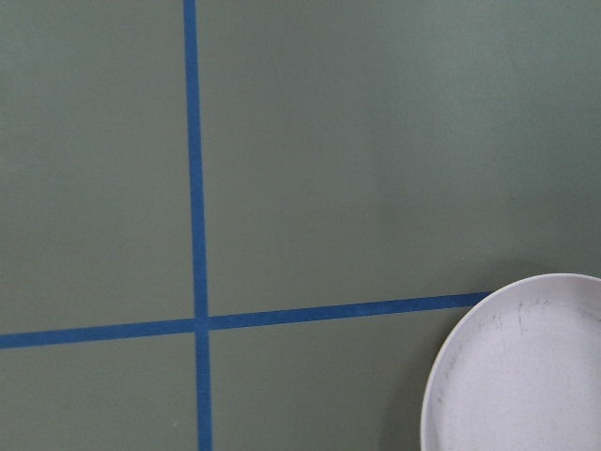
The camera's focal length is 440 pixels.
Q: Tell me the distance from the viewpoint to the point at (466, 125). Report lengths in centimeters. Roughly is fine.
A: 37
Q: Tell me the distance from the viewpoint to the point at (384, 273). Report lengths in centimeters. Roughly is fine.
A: 34
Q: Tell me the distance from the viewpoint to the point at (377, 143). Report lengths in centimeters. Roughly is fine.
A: 35
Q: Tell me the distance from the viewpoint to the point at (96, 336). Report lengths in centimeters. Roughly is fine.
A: 31
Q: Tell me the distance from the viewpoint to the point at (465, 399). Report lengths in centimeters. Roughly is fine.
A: 33
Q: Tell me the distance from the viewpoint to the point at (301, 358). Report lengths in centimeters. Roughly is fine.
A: 32
